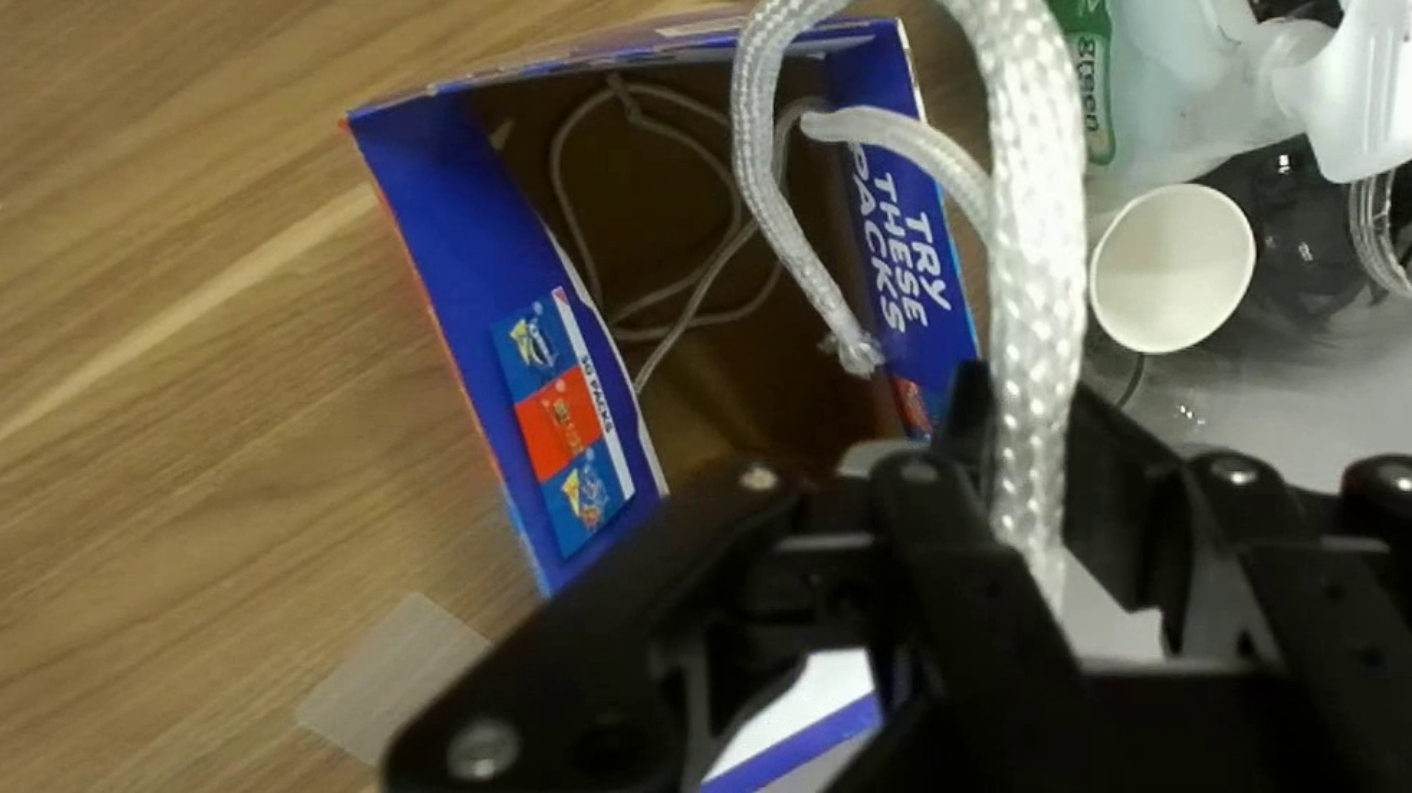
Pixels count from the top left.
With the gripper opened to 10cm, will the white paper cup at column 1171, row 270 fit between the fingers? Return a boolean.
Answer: True
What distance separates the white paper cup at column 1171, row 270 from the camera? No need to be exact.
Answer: 56cm
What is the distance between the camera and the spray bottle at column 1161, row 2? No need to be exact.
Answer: 47cm
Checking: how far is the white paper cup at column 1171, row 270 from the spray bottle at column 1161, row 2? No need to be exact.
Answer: 15cm
